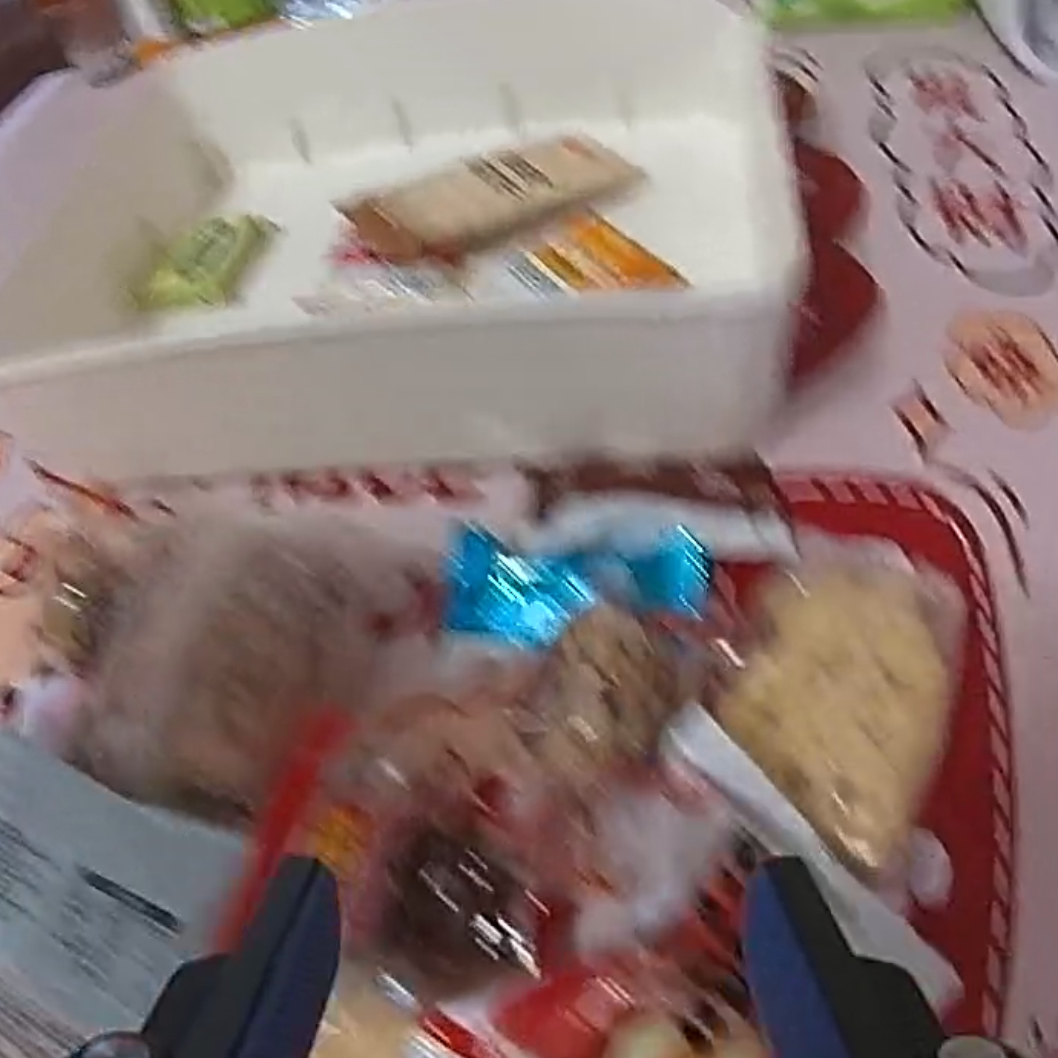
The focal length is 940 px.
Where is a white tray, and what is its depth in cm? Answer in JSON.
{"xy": [293, 120], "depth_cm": 44.1}
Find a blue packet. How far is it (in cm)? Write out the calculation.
Location: (515, 597)
Edges: (448, 588), (710, 588)
Size in pixels = 710 − 448 = 262 px
True size ≈ 8.0 cm
Distance = focal length × true size ÷ size in pixels = 940 × 8.0 ÷ 262 = 28.7 cm
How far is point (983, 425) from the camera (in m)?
0.31
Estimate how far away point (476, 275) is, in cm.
36.6
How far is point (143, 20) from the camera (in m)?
0.55
